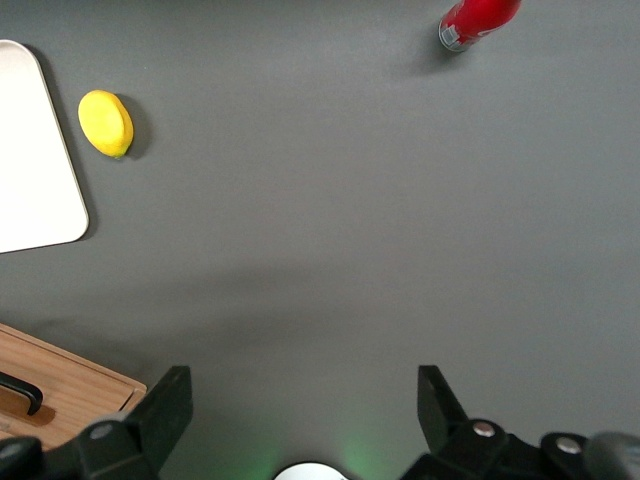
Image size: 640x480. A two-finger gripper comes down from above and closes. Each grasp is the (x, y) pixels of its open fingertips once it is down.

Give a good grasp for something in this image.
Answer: [[104, 89], [110, 158]]

